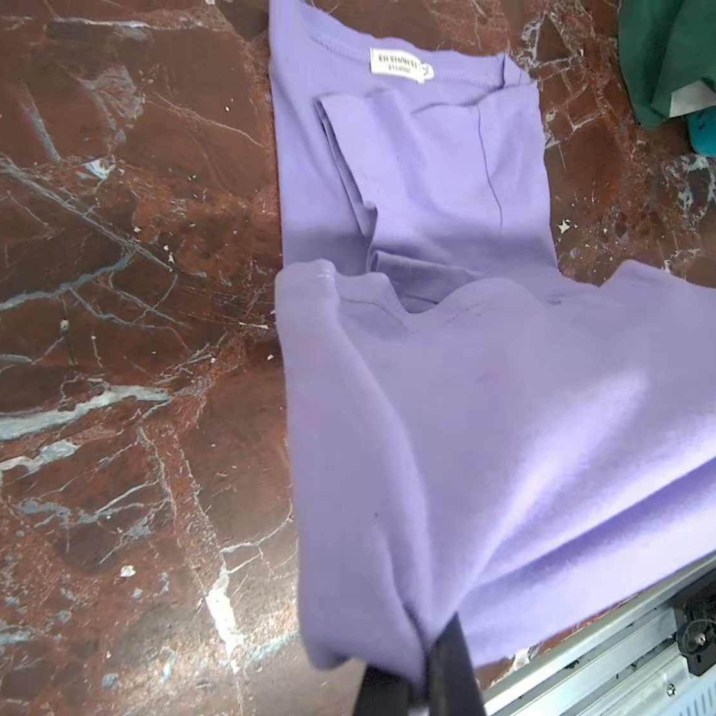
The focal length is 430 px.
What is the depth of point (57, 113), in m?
0.220
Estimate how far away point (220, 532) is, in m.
0.239
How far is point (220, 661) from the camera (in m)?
0.234
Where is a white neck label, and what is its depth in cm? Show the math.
Position in the image: (390, 62)
Edges: (370, 58), (433, 71)
Size in the image = √((433 − 370)² + (71 − 58)²) = 64 px
Actual size ≈ 4.8 cm
Distance = focal length × actual size ÷ size in the image = 430 × 4.8 ÷ 64 = 32.2 cm
